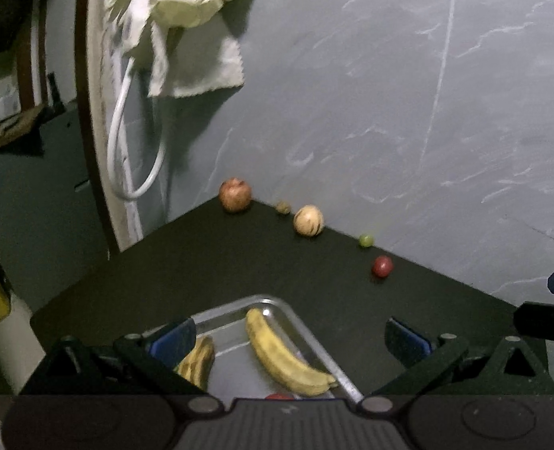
Query: Let me know the depth of the red apple located at column 234, row 194. Measure in cm. Answer in a sentence.
Result: The depth is 52.6 centimetres.
Query: Distance of the small brown fruit located at column 283, row 207 from the lens (cm)? Answer in a sentence.
Result: It's 55.2 centimetres away.
Query: Which of the green fruit located at column 366, row 240 and the pale cloth located at column 183, row 6 is at the front, depth-wise? Answer in a sentence.
Result: The pale cloth is the nearer one.
Query: How far is the grey marbled wall located at column 407, row 110 from me, looking through this camera (cm)? Answer in a sentence.
Result: It's 37.6 centimetres away.
Query: How far does the red fruit located at column 382, row 265 lie from the point of view of this shot (cm)? Tell me briefly.
Result: Close to 42.1 centimetres.
Query: What's the camera's distance to the metal tray located at column 234, row 349 (cm)? Tell me briefly.
Result: 31.3 centimetres, roughly.
Query: Camera distance of the yellow banana located at column 283, row 359 (cm)? Tell me briefly.
Result: Somewhere near 27.0 centimetres.
Query: For the striped pale fruit located at column 309, row 220 and point column 119, row 209, whose distance to the camera is larger? Tell me briefly.
Result: Farther: point column 119, row 209
